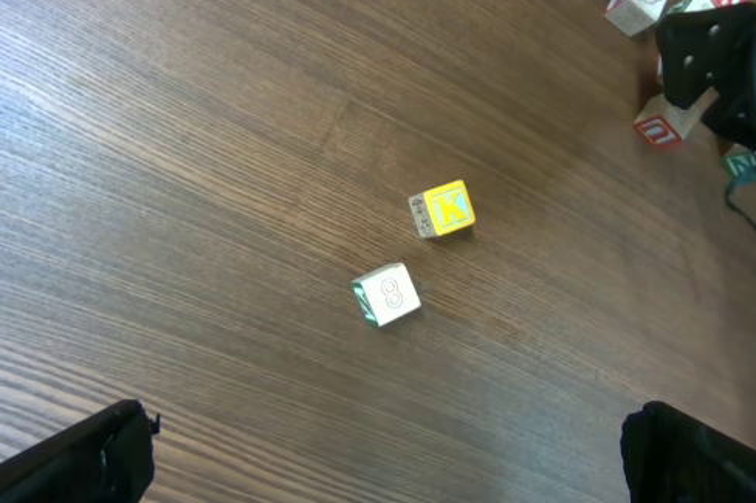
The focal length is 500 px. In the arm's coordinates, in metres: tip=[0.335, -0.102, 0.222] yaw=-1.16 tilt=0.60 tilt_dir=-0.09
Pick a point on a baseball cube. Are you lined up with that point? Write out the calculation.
Baseball cube: pixel (388, 297)
Going straight down, the gripper lands at: (279, 325)
Offset right in the picture ≈ 0.062 m
Offset up in the picture ≈ 0.019 m
Picture right, in the arm's axes = (cos(yaw), sin(yaw)) = (cos(-1.16), sin(-1.16)) = (0.399, -0.917)
Picture up, in the arm's axes = (-sin(yaw), cos(yaw)) = (0.917, 0.399)
Move = offset right × picture right + offset up × picture up = 0.062 × (0.399, -0.917) + 0.019 × (0.917, 0.399) = (0.042, -0.049) m
New position = tip + move = (0.335, -0.102) + (0.042, -0.049) = (0.377, -0.151) m
Distance to move = √(0.042² + (-0.049)²) = 0.065 m
Lined up (within 0.02 m)? 0.065 ≥ 0.02, so no
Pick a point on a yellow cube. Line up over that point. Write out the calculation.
Yellow cube: pixel (443, 212)
Going straight down, the gripper lands at: (279, 325)
Offset right in the picture ≈ 0.098 m
Offset up in the picture ≈ 0.073 m
Picture right, in the arm's axes = (cos(yaw), sin(yaw)) = (cos(-1.16), sin(-1.16)) = (0.399, -0.917)
Picture up, in the arm's axes = (-sin(yaw), cos(yaw)) = (0.917, 0.399)
Move = offset right × picture right + offset up × picture up = 0.098 × (0.399, -0.917) + 0.073 × (0.917, 0.399) = (0.106, -0.061) m
New position = tip + move = (0.335, -0.102) + (0.106, -0.061) = (0.441, -0.163) m
Distance to move = √(0.106² + (-0.061)²) = 0.122 m
Lined up before the move (within 0.02 m)? 0.122 ≥ 0.02, so no
